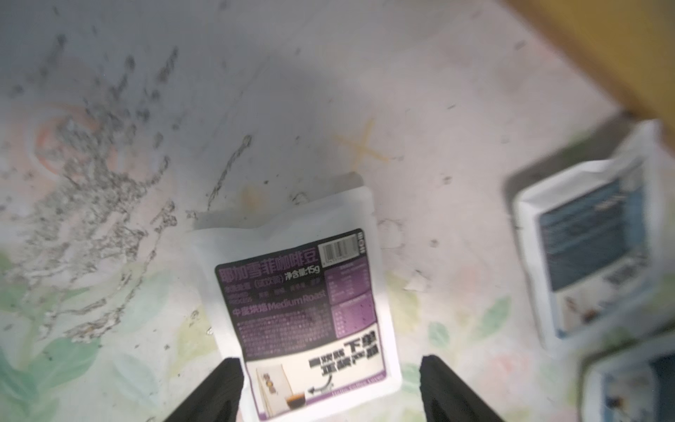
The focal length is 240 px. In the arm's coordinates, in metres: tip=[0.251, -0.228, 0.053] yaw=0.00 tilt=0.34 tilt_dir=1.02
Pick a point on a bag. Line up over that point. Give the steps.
Bag: at (294, 289)
Going straight down, the gripper lands at: (315, 301)
Gap right in the image ≈ -0.012 m
Gap up in the image ≈ 0.009 m
Image right, in the arm's axes = (cos(yaw), sin(yaw)) = (cos(0.00), sin(0.00)) = (1.000, 0.000)
Image up, in the arm's axes = (-sin(yaw), cos(yaw)) = (0.000, 1.000)
Move = gap right · image right + gap up · image up = -0.012 · (1.000, 0.000) + 0.009 · (0.000, 1.000) = (-0.012, 0.009) m
Goal = tip + move = (0.251, -0.228) + (-0.012, 0.009) = (0.239, -0.219) m
Length of the move = √((-0.012)² + 0.009²) = 0.015 m
Lined up before the move (within 0.02 m)? 0.015 < 0.02, so yes
